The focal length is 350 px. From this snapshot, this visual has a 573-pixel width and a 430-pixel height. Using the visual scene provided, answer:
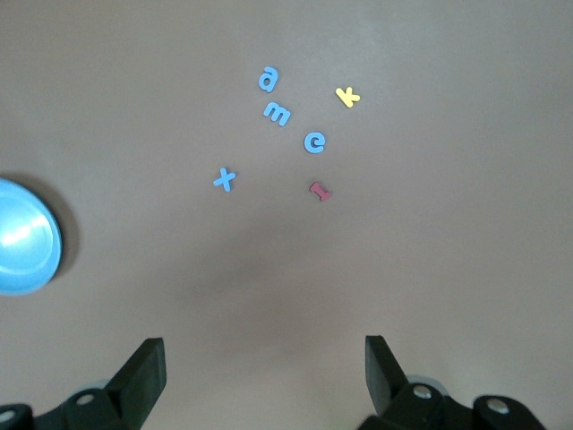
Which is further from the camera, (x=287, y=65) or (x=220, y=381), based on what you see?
(x=220, y=381)

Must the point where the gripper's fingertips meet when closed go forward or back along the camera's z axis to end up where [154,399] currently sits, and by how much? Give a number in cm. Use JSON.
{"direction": "back", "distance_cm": 2.7}

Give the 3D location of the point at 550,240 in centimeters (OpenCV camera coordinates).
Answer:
(43.3, 4.0, 56.7)

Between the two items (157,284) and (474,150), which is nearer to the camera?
(474,150)

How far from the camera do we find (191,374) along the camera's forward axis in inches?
25.40

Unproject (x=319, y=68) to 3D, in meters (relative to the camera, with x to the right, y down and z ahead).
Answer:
(0.046, -0.219, 0.511)

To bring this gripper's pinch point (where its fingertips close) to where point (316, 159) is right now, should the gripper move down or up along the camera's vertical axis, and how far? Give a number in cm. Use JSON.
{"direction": "up", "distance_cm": 15.0}

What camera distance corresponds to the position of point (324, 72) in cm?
51.2

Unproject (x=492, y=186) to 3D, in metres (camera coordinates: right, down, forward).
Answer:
(0.326, -0.047, 0.548)

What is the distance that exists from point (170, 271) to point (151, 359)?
0.487m

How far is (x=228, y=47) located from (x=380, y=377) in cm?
50.6

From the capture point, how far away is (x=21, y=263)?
58.9 centimetres

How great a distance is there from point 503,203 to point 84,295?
730 millimetres

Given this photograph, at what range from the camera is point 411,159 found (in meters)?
0.541

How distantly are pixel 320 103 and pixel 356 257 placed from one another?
25.6 cm

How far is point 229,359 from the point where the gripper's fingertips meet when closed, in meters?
0.523

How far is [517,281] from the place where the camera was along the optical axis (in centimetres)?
58.6

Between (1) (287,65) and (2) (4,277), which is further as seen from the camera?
(2) (4,277)

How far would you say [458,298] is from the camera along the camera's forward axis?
1.955 ft

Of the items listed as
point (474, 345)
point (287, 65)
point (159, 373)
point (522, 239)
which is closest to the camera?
point (159, 373)

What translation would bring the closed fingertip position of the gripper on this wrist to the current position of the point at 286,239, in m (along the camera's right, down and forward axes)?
(0.007, -0.021, 0.414)

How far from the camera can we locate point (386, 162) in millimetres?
543

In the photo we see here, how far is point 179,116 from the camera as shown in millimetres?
533

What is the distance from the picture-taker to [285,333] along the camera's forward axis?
0.620m

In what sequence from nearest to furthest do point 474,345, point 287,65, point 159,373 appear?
point 159,373
point 287,65
point 474,345

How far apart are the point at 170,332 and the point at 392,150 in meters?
0.497

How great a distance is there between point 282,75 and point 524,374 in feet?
2.223
